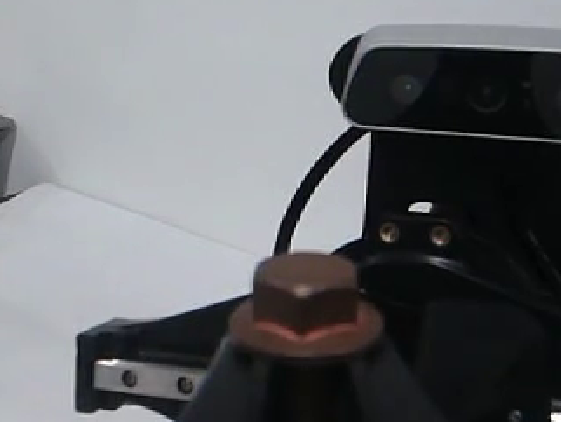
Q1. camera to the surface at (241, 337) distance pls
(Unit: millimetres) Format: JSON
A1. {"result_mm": 105}

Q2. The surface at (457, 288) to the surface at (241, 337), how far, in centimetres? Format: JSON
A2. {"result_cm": 10.1}

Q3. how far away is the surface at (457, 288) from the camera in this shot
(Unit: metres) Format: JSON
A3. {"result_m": 0.195}

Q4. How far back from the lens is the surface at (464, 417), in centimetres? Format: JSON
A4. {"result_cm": 17.6}

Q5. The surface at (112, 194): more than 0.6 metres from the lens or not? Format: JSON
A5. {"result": true}

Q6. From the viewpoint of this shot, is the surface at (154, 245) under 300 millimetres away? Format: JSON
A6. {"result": false}

